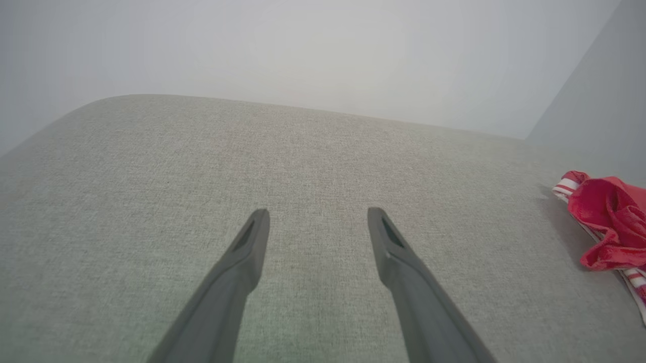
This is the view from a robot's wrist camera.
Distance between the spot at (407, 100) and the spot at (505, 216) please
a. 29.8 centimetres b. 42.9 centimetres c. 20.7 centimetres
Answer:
b
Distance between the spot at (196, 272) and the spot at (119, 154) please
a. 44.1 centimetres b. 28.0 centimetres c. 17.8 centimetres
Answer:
c
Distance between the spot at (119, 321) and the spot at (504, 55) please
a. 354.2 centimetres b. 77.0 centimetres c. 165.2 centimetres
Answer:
b
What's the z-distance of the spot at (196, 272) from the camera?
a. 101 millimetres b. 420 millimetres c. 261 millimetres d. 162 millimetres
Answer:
d
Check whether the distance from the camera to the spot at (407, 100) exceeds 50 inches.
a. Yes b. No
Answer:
b
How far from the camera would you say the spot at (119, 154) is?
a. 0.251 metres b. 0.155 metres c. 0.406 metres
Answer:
a
